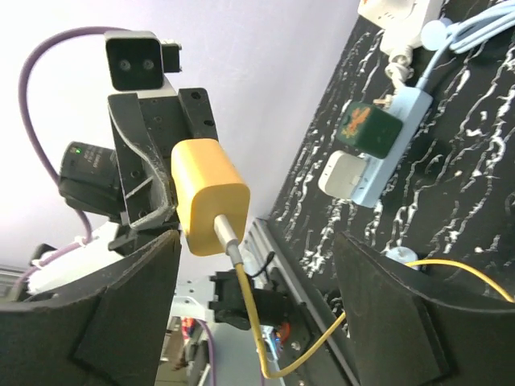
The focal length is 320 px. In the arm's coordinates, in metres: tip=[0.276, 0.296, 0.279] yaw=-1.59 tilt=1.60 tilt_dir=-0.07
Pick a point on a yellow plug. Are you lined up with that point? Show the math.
Yellow plug: at (212, 189)
Where the gripper would land if it went straight down: (256, 237)
Gap right in the image ≈ 0.014 m (measured in the arm's xy plane; from this camera angle, the point appears left of the landing spot)
Gap up in the image ≈ 0.006 m
Image right, in the arm's axes = (cos(yaw), sin(yaw)) = (cos(-1.59), sin(-1.59)) = (-0.019, -1.000)
Image up, in the arm's axes = (-sin(yaw), cos(yaw)) = (1.000, -0.019)
Move = gap right * image right + gap up * image up = 0.014 * (-0.019, -1.000) + 0.006 * (1.000, -0.019) = (0.006, -0.014) m
Target = tip + move = (0.276, 0.296) + (0.006, -0.014) = (0.282, 0.282) m
Distance to move = sqrt(0.006^2 + (-0.014)^2) = 0.015 m
Lined up (within 0.02 m)? 0.015 < 0.02, so yes
